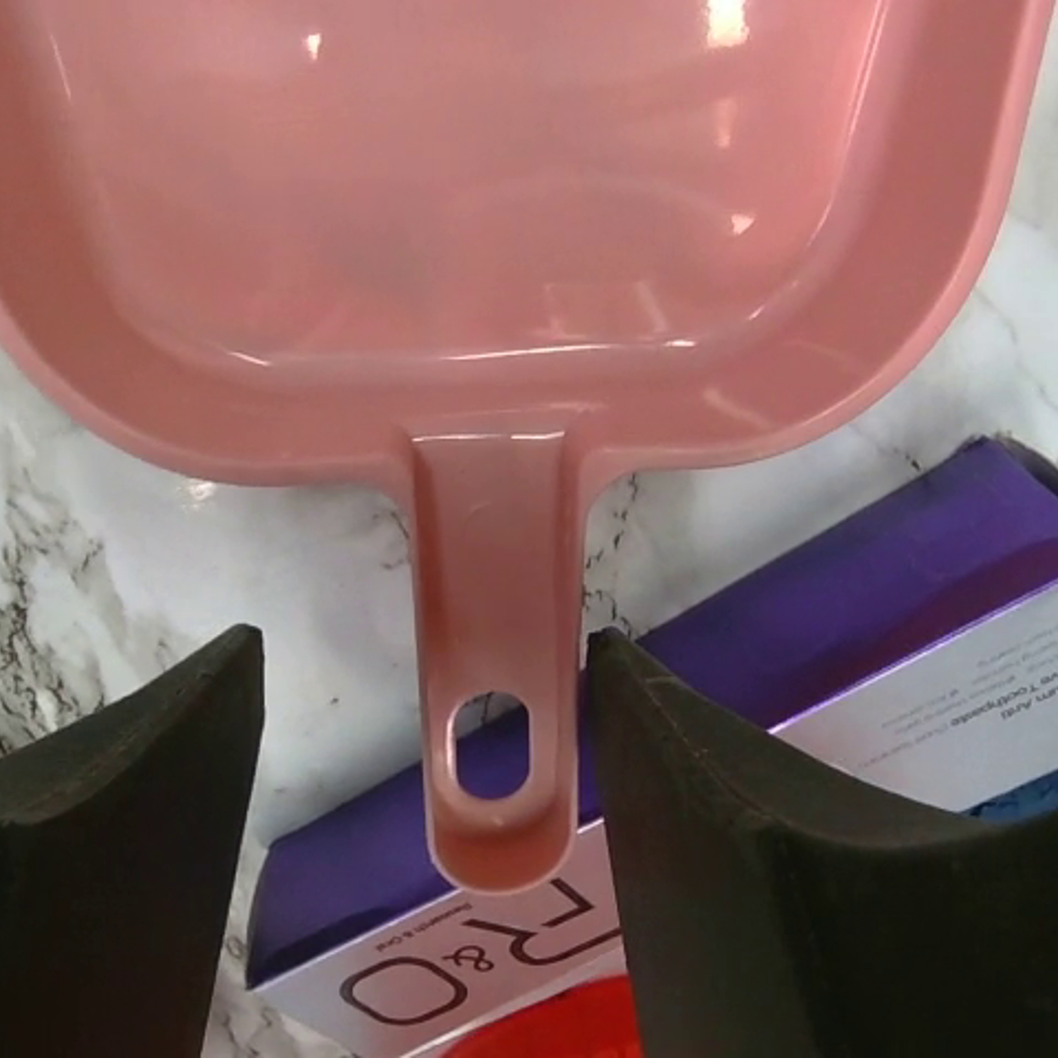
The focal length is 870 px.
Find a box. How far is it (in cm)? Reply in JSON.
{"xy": [955, 644], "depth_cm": 14.1}
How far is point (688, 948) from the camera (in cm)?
8.2
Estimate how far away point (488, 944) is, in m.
0.179
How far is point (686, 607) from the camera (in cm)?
18.4
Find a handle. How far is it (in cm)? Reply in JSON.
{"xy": [494, 512], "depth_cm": 12.7}
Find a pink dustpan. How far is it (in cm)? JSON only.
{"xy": [481, 258], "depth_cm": 14.1}
